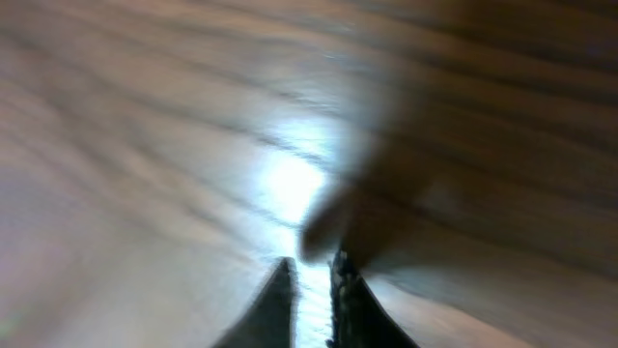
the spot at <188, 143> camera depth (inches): 4
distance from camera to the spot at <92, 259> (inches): 6
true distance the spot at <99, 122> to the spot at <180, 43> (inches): 2
